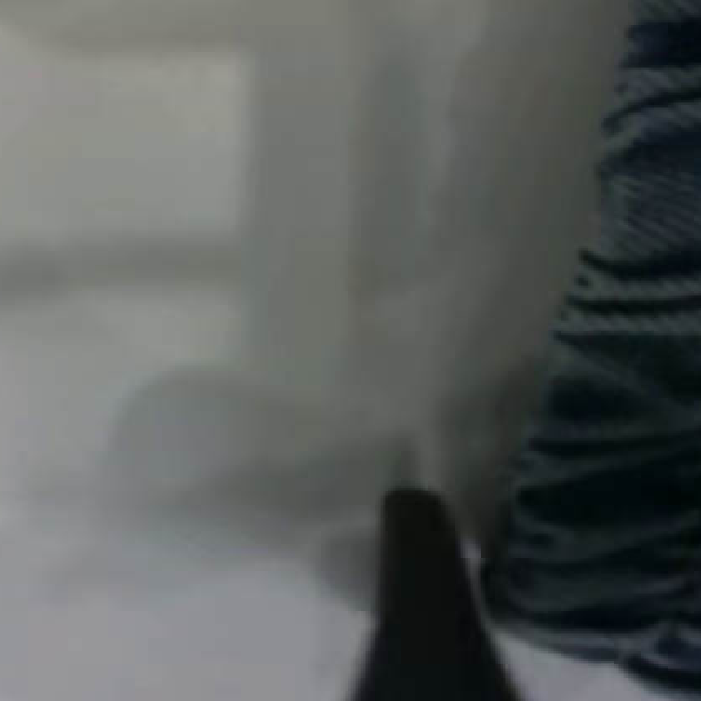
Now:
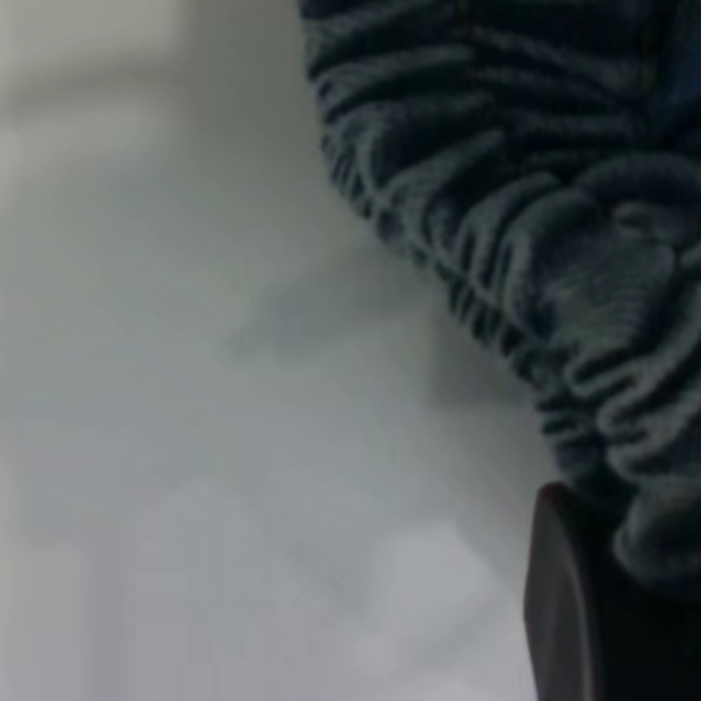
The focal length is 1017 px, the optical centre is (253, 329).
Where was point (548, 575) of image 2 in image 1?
on the gripper
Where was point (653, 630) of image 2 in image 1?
on the gripper
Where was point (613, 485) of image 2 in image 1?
moved
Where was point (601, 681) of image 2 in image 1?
on the gripper
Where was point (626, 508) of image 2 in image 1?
on the gripper
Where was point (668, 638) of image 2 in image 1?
on the gripper
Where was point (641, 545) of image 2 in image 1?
on the gripper
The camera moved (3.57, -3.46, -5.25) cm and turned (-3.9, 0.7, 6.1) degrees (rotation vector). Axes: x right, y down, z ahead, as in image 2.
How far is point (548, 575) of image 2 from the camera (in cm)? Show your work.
Match in image 1: it moves with the camera, so can't triangulate
Depth by eye ≈ 12.1 cm
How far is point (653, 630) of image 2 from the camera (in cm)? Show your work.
Match in image 1: it moves with the camera, so can't triangulate
Depth by eye ≈ 9.5 cm
